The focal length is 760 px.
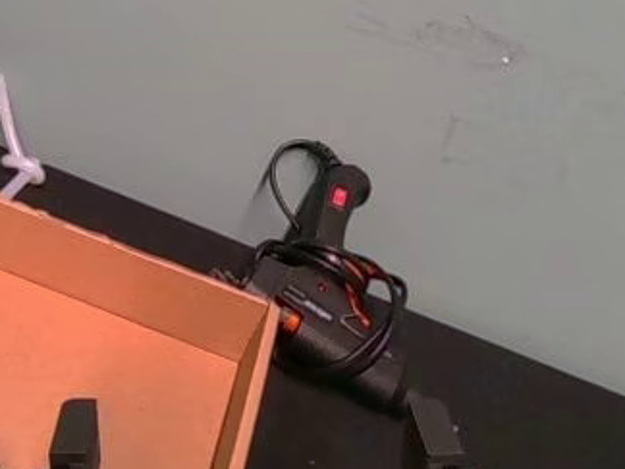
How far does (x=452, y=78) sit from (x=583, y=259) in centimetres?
12.7

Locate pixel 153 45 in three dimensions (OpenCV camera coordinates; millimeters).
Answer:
(-86, -102, 398)

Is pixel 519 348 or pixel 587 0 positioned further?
pixel 519 348

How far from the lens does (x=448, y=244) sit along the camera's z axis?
0.437 meters

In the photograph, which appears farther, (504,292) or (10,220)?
(504,292)

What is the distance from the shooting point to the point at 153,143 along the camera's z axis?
0.428m

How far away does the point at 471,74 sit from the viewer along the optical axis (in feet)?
1.266

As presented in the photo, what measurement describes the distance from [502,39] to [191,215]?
19.8cm

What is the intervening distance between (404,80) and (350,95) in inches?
1.13

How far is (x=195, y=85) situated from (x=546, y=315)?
23.8 cm

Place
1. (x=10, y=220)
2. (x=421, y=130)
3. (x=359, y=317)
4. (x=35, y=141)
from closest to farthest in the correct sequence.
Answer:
(x=10, y=220) < (x=359, y=317) < (x=421, y=130) < (x=35, y=141)

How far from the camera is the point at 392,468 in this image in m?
0.351

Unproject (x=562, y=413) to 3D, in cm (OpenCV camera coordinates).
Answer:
(13.3, 9.6, 42.9)

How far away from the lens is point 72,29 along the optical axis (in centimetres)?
40.0

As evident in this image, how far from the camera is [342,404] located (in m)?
0.371

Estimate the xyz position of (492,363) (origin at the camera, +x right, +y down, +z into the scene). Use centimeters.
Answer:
(10.0, 7.2, 44.3)

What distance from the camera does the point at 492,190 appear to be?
0.417 meters

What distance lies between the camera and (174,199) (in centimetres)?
44.5

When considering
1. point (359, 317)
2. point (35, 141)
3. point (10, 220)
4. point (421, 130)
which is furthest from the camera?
point (35, 141)

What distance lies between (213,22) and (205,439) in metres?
0.208

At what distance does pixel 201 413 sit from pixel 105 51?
0.204 m

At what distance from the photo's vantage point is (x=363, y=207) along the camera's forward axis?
0.432 metres

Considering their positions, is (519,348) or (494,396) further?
(519,348)
